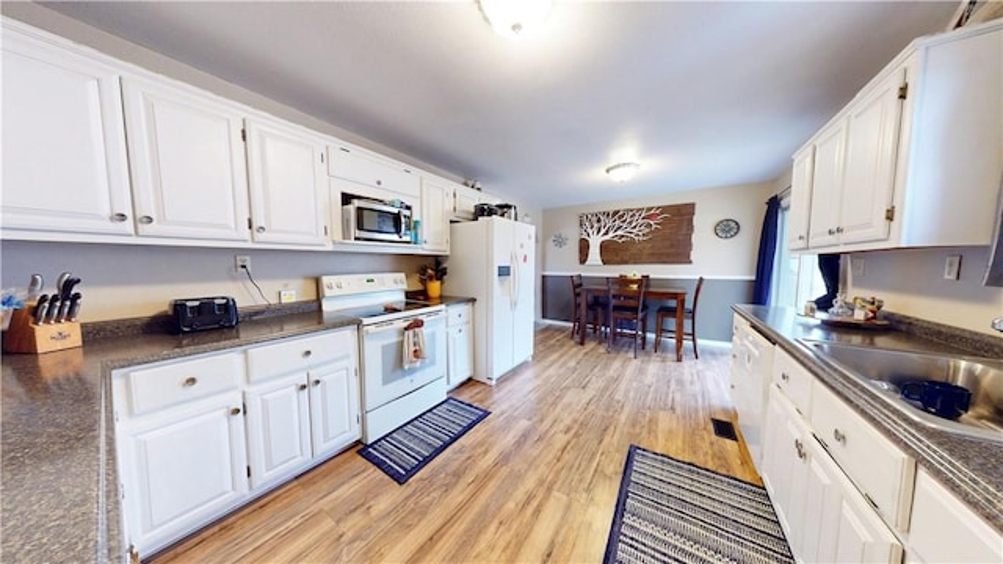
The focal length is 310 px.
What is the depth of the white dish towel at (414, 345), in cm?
217.0
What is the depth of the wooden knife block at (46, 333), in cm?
117.4
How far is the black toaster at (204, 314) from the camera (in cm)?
156.3
